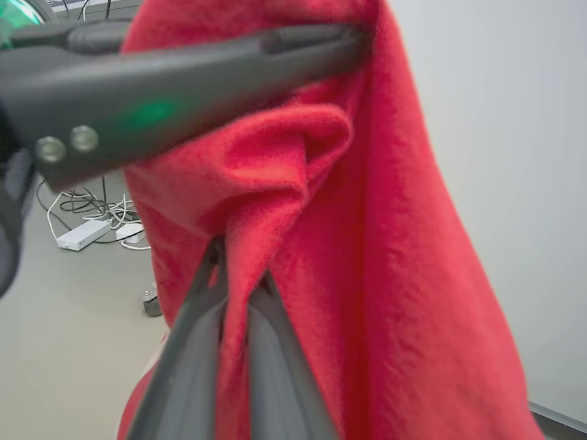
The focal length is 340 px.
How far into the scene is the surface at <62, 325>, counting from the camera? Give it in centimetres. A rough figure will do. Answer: About 77 centimetres from the camera.
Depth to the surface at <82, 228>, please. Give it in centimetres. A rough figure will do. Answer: 118 centimetres from the camera.
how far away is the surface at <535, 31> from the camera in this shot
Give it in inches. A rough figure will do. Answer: Roughly 19 inches from the viewpoint.
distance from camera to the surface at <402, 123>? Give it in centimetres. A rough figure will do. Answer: I'd say 8 centimetres.
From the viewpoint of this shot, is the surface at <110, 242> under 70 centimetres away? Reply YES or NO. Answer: NO
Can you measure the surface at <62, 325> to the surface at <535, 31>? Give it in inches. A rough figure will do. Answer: Approximately 43 inches.
